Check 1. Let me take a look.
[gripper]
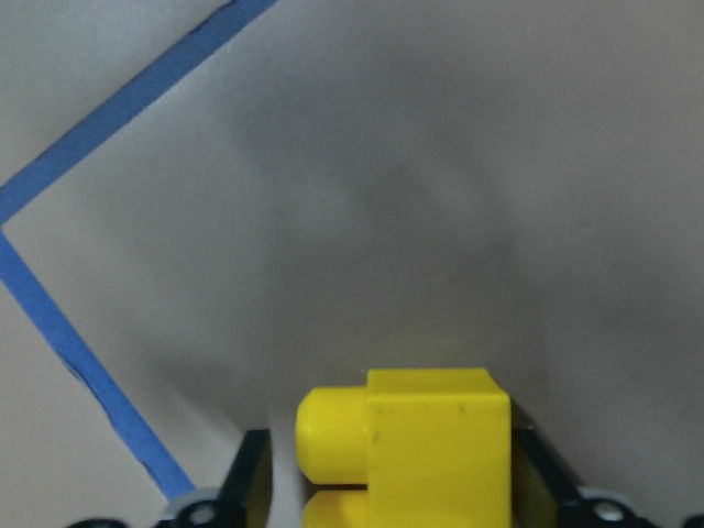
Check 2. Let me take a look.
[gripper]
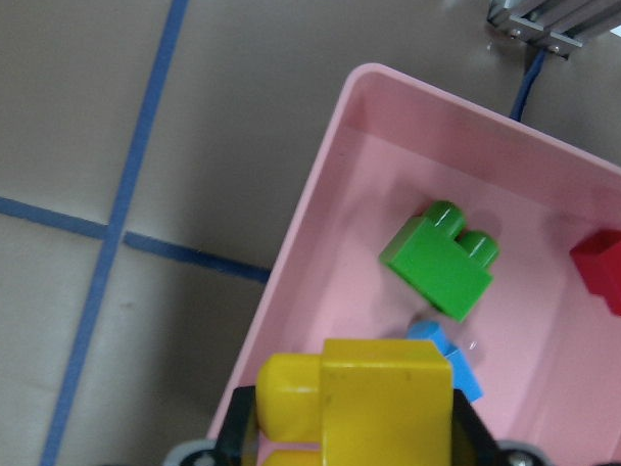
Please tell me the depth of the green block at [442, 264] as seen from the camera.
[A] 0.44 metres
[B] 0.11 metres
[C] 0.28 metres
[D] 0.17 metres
C
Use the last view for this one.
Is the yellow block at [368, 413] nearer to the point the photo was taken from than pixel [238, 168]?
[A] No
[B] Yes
B
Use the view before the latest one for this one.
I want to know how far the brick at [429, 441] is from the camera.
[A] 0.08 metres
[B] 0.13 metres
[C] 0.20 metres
B
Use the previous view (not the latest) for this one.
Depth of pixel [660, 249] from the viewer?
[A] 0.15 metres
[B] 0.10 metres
A
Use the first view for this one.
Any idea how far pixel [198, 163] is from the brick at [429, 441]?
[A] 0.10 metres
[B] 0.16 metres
A
